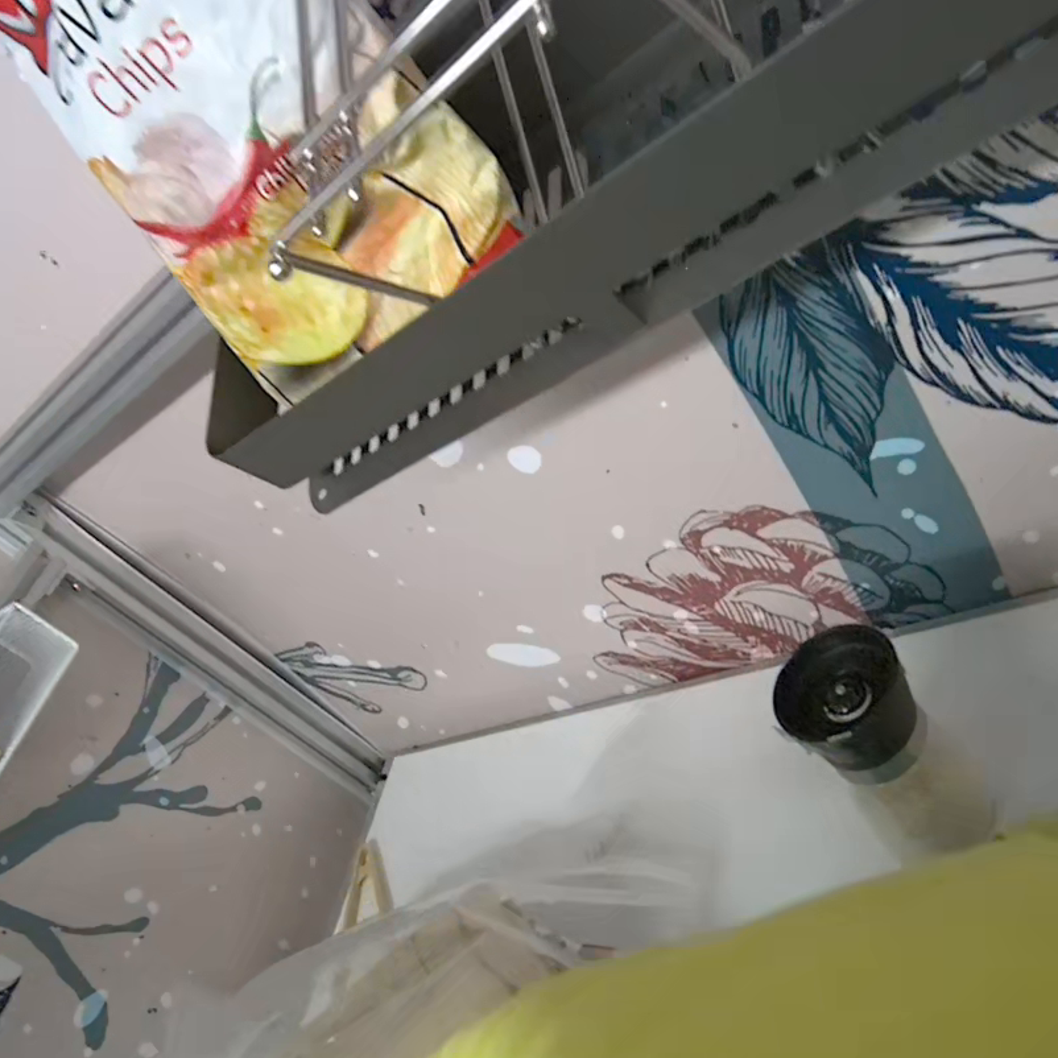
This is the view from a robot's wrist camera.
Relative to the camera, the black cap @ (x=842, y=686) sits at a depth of 42.6 centimeters.
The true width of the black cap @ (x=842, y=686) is 6.0 centimeters.
